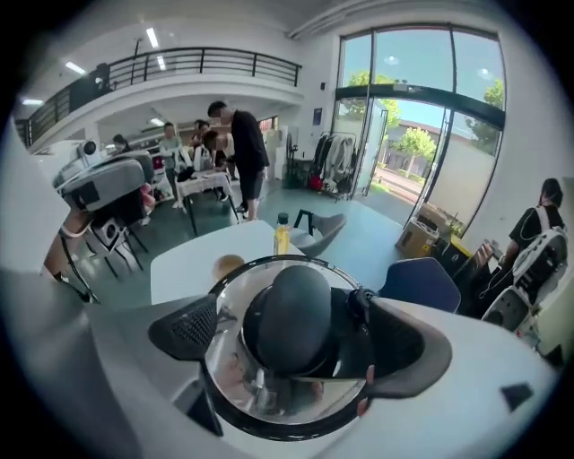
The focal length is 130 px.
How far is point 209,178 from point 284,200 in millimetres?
2090

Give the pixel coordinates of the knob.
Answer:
[300,313]

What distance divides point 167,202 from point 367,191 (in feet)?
20.361

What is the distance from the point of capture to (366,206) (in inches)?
140.57

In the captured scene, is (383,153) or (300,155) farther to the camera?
(300,155)

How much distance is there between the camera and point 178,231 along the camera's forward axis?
205.9 cm

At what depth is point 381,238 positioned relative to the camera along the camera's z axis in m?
2.375

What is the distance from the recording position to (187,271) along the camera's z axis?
52.6 cm

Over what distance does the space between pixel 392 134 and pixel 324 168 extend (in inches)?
83.18

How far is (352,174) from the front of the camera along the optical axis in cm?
341.0

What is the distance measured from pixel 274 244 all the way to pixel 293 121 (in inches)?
230.90

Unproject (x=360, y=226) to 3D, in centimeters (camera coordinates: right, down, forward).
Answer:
(148.0, -15.1, 270.0)

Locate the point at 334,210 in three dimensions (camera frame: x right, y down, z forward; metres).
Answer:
(1.075, -0.573, 3.230)

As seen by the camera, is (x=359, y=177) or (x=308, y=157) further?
(x=308, y=157)

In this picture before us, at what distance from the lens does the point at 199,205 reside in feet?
9.670

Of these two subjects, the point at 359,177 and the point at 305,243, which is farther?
the point at 359,177

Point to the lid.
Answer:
[239, 381]

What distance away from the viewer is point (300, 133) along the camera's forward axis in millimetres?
4337

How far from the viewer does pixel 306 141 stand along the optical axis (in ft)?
14.029
